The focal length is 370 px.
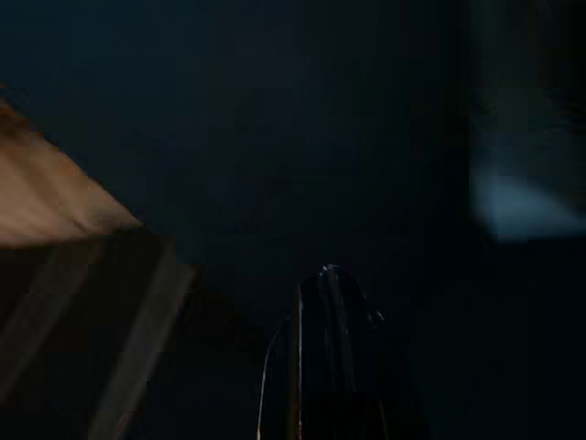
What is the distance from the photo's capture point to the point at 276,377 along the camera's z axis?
0.075 m

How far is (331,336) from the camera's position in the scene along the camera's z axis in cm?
7.6

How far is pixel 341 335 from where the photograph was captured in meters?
0.076

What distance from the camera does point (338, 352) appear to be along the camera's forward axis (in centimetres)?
7.3

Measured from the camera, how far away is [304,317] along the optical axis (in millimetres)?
80

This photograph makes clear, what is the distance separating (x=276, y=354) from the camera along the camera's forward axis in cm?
7.8

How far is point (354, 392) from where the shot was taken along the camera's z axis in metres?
0.068
